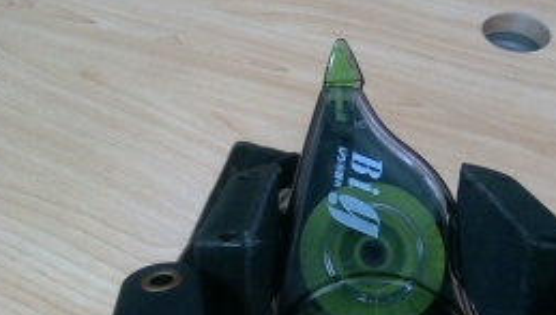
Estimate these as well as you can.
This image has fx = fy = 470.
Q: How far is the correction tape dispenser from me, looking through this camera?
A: I'd say 8.0 centimeters.
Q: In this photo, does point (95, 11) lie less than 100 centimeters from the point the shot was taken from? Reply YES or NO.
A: YES
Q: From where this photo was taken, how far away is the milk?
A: No milk in view, so I can't say.
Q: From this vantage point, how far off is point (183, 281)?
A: 6.6 centimeters, roughly.
